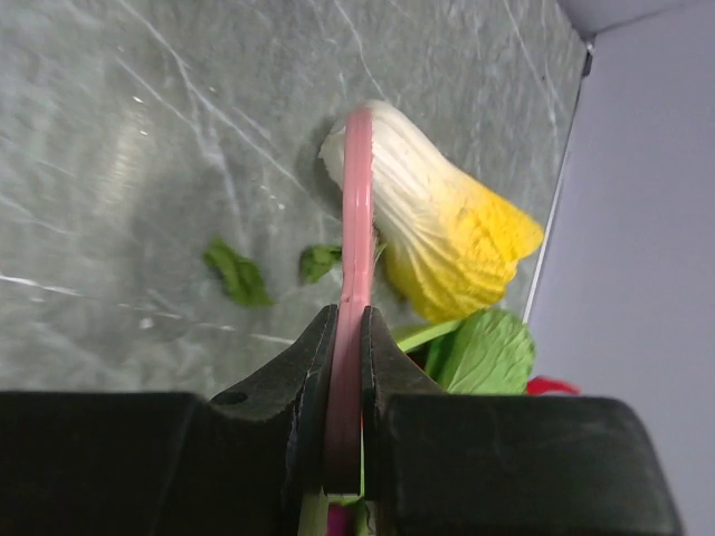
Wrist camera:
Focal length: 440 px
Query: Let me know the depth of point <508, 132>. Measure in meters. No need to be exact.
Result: 0.53 m
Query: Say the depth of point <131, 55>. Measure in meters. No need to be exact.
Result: 0.27 m
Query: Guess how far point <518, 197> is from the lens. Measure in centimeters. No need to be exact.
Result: 56 cm
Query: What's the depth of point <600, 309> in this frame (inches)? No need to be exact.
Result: 22 in
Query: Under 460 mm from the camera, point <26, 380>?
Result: yes
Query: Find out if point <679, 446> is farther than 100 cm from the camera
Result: no
